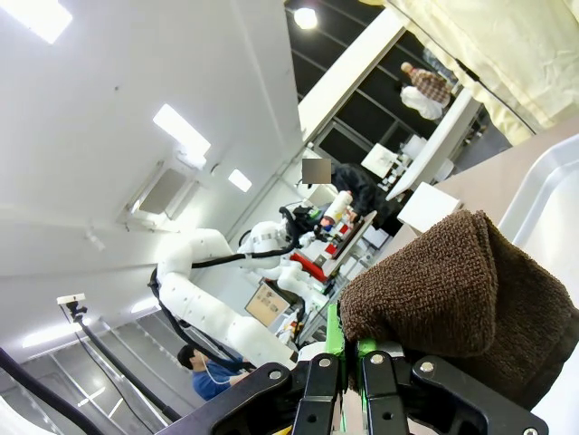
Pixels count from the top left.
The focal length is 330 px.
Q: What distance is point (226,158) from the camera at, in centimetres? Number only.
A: 392
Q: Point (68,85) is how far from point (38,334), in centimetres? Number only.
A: 235
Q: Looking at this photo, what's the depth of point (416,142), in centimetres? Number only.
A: 459
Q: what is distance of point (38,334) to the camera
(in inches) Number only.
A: 94
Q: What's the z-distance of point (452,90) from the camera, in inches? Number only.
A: 182
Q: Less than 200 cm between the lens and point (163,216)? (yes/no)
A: No.
